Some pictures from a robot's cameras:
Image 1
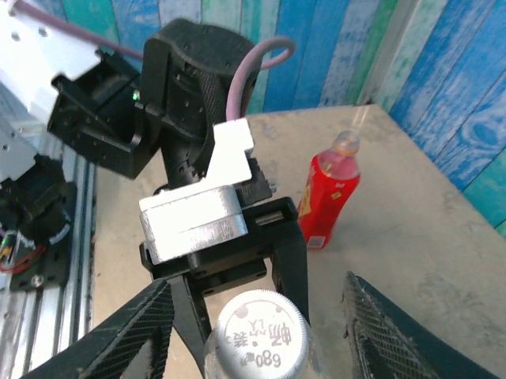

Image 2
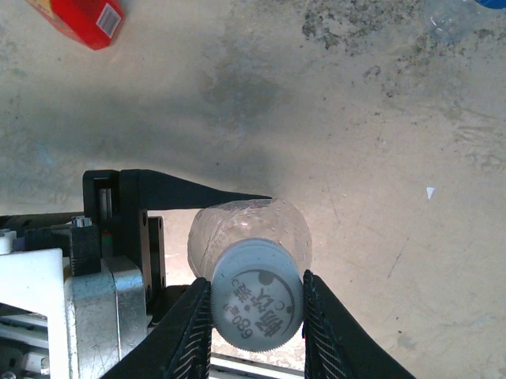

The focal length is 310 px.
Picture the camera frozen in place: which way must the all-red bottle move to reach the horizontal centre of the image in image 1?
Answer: left
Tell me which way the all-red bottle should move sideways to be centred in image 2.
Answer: right
